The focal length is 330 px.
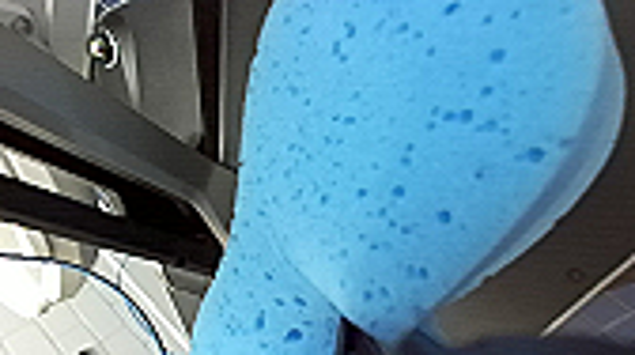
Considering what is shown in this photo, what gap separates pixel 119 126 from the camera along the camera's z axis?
184 millimetres

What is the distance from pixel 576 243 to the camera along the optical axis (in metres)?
0.228

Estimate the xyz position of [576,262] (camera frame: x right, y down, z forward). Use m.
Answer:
(0.189, 0.058, 0.230)

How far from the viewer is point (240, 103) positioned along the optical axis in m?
0.392

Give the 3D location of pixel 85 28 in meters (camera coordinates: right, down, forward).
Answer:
(-0.619, -0.422, 0.907)

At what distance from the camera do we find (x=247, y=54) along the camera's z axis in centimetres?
37.5

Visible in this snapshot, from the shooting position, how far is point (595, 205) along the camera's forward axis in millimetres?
217

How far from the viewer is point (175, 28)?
0.399 metres

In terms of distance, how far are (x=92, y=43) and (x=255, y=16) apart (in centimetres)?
26.4

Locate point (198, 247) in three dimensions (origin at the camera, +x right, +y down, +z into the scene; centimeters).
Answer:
(-7.8, 4.7, 23.2)

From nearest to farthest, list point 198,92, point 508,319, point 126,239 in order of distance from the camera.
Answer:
point 126,239
point 508,319
point 198,92

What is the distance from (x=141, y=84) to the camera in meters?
0.448

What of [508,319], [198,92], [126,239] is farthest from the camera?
[198,92]

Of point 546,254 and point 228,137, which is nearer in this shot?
point 546,254

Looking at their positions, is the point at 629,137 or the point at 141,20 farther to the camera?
the point at 141,20

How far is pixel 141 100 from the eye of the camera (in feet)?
1.493

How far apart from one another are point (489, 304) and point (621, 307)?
0.434m

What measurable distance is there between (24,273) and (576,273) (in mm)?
729

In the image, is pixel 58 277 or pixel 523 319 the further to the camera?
pixel 58 277

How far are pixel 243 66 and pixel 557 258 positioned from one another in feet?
1.138

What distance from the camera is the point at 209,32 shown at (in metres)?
0.407

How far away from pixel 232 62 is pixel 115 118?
0.233 m

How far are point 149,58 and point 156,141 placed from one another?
290mm
